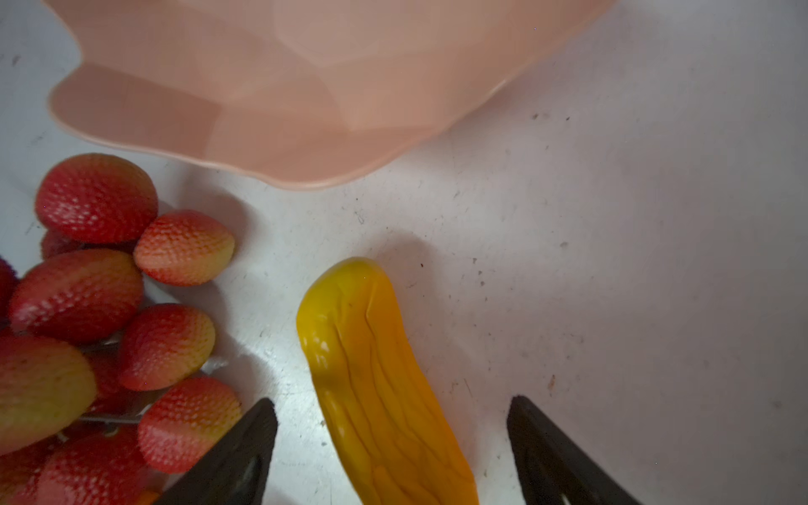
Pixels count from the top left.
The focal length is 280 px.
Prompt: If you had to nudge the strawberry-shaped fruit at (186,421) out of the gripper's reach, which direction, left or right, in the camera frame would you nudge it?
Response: left

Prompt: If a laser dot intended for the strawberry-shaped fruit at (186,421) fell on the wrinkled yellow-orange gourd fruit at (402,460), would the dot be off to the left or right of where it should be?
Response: right

